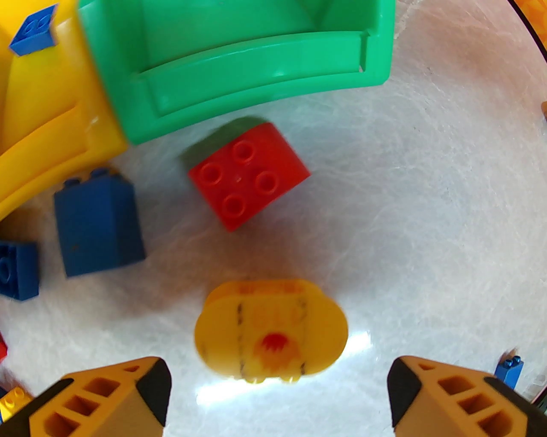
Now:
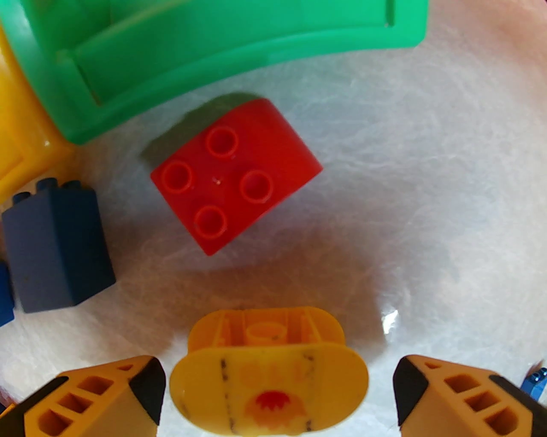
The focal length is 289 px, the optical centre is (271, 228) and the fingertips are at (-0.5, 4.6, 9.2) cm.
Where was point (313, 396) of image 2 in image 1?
[306, 339]
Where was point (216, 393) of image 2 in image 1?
[231, 335]
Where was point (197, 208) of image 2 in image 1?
[224, 196]
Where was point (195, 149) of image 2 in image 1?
[224, 155]
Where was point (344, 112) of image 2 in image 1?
[327, 134]
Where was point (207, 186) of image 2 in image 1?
[232, 181]
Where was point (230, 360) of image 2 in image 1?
[245, 305]
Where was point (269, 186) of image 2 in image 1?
[275, 182]
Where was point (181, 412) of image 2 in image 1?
[201, 356]
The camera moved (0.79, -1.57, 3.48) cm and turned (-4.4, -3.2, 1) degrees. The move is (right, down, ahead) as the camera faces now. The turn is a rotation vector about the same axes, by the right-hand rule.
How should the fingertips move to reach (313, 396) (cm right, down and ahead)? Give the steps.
In image 1: (306, 339)
Lens distortion: too large to triangulate
Depth by eye ≈ 7.5 cm
Right of the camera ≈ 1.3 cm
Down from the camera ≈ 5.1 cm
Offset = (right, down, depth) − fingertips = (1.3, 5.1, 7.5) − (-0.5, 4.6, 9.2) = (1.8, 0.5, -1.7) cm
If I closed now, would that point be between the fingertips? yes
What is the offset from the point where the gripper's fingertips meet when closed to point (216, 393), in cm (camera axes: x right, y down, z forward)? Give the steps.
In image 1: (231, 335)
Lens distortion: too large to triangulate
Depth by eye ≈ 7.4 cm
Right of the camera ≈ -1.7 cm
Down from the camera ≈ 4.9 cm
Offset = (right, down, depth) − fingertips = (-1.7, 4.9, 7.4) − (-0.5, 4.6, 9.2) = (-1.2, 0.3, -1.8) cm
If I closed now, would that point be between the fingertips? yes
